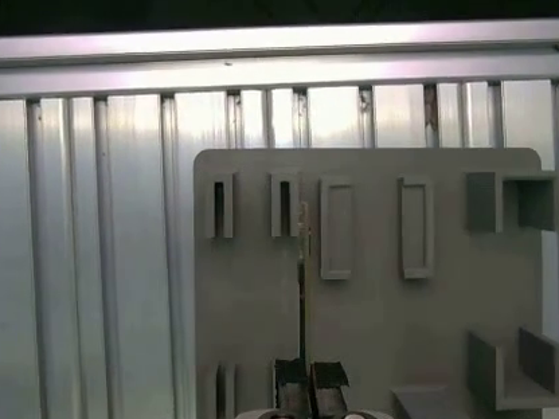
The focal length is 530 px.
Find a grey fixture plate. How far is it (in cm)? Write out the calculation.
Position in the image: (405, 282)
Edges: (195, 298), (540, 298)
Apparent size = 540 - 195 = 345 px
Real size ≈ 20.6 cm
Depth = focal length × real size / apparent size = 530 × 20.6 / 345 = 31.6 cm
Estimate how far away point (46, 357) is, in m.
0.315
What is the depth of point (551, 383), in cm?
28.2
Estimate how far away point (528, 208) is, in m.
0.306
